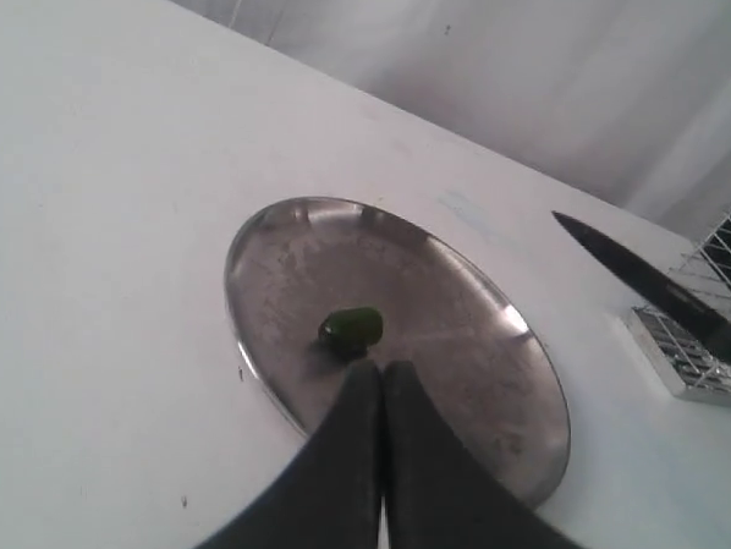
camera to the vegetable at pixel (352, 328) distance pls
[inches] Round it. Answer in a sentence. The camera sees the vegetable at pixel (352, 328) at a depth of 14 inches.
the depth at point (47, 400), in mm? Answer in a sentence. The camera is separated from point (47, 400) by 251 millimetres.
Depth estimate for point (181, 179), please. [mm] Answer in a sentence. In camera coordinates, point (181, 179) has a depth of 410 millimetres.
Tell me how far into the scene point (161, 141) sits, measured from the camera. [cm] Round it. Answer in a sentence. Seen from the camera, point (161, 141) lies at a depth of 43 centimetres.
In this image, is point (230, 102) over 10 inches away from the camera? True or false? true
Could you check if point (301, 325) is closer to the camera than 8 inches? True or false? false
